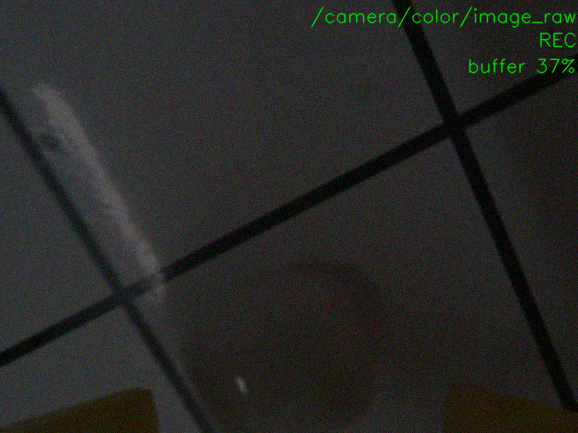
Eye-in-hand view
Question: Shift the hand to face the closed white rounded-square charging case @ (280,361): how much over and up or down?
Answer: left by 0.004 metres; up by 0.003 metres

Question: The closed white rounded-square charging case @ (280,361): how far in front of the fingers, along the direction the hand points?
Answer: 0.012 metres

